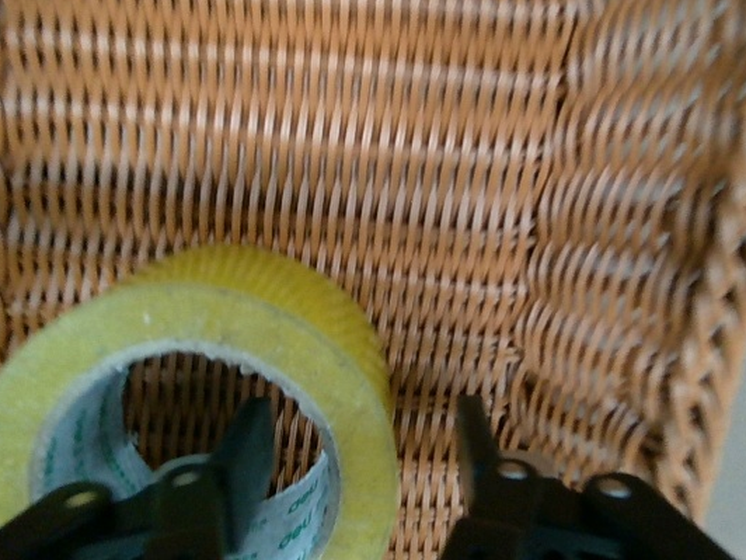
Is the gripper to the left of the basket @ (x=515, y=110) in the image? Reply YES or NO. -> YES
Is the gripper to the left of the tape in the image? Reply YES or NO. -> NO
